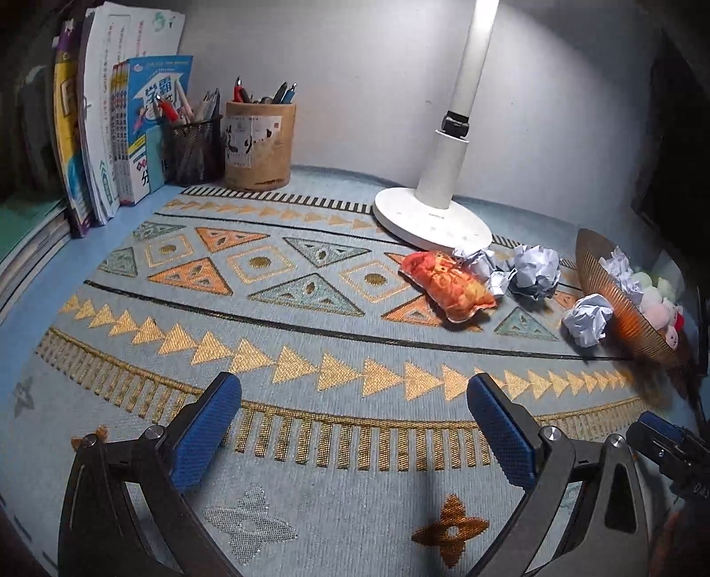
<question>Please tell me whether point column 261, row 231 or point column 322, row 188 is farther from the camera.</question>
<answer>point column 322, row 188</answer>
<question>point column 327, row 126 further than 490 mm from cam
Write 1 for yes and 0 for no.</question>
<answer>0</answer>
<question>Please determine how far apart point column 261, row 231 and point column 327, row 126 are. (in millimeters) Number only.</question>
<answer>213</answer>
<question>Guess how far point column 252, row 164 is from the lens. (in millimeters) Number only.</question>
<answer>302</answer>
<question>Determine the additional camera distance of point column 206, row 85 over point column 424, row 260. (in millimeters) Number only.</question>
<answer>56</answer>
